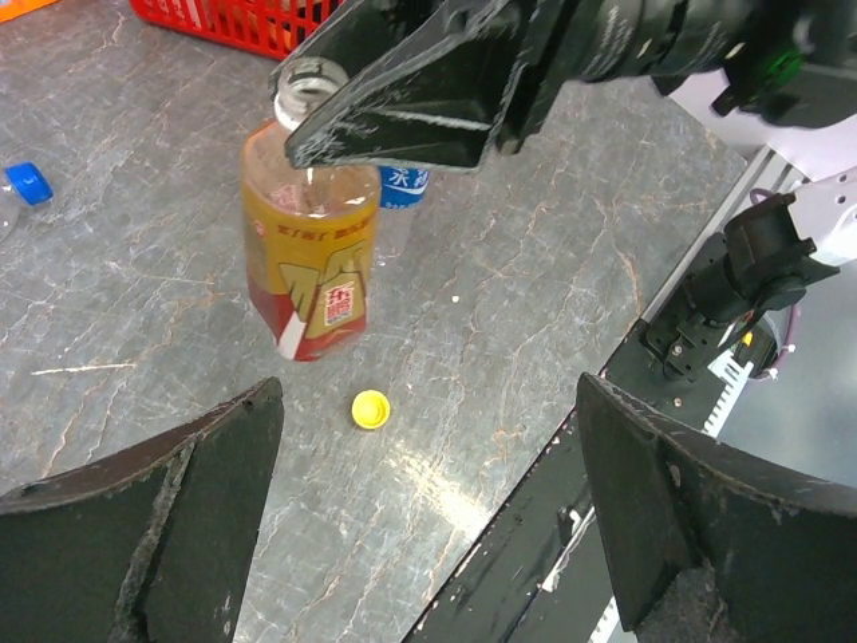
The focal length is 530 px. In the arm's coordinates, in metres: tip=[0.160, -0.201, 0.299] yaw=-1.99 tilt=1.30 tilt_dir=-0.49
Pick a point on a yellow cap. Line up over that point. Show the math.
Yellow cap: pixel (370, 409)
Going straight down, the gripper lands at: (344, 497)
Offset right in the image ~ 0.016 m
Offset up in the image ~ 0.070 m
Image right, in the arm's axes = (cos(yaw), sin(yaw)) = (cos(-1.99), sin(-1.99)) = (-0.407, -0.913)
Image up, in the arm's axes = (-sin(yaw), cos(yaw)) = (0.913, -0.407)
Move = offset right * image right + offset up * image up = 0.016 * (-0.407, -0.913) + 0.070 * (0.913, -0.407) = (0.057, -0.043) m
Target = tip + move = (0.160, -0.201) + (0.057, -0.043) = (0.217, -0.244) m
Distance to move = sqrt(0.057**2 + (-0.043)**2) = 0.071 m
Lined up before moving (within 0.02 m)? 0.071 >= 0.02, so no
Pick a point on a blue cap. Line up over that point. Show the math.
Blue cap: pixel (24, 177)
Going straight down, the gripper lands at: (344, 497)
Offset right in the image ~ -0.258 m
Offset up in the image ~ 0.218 m
Image right, in the arm's axes = (cos(yaw), sin(yaw)) = (cos(-1.99), sin(-1.99)) = (-0.407, -0.913)
Image up, in the arm's axes = (-sin(yaw), cos(yaw)) = (0.913, -0.407)
Move = offset right * image right + offset up * image up = -0.258 * (-0.407, -0.913) + 0.218 * (0.913, -0.407) = (0.304, 0.147) m
Target = tip + move = (0.160, -0.201) + (0.304, 0.147) = (0.464, -0.054) m
Distance to move = sqrt(0.304**2 + 0.147**2) = 0.338 m
Lined up before moving (within 0.02 m)? 0.338 >= 0.02, so no
